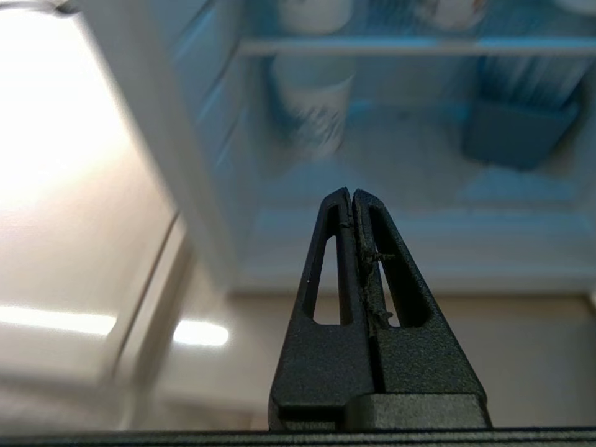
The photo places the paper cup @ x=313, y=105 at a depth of 364 mm.
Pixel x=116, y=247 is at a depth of 434 mm.
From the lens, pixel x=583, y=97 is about 330 mm away.
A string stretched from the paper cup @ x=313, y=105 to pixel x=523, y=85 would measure 178 mm.
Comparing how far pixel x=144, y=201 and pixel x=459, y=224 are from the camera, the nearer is pixel x=459, y=224.
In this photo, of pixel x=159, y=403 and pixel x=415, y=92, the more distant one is pixel x=415, y=92.
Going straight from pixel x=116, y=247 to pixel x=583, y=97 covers 464 mm.
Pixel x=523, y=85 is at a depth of 331 mm.
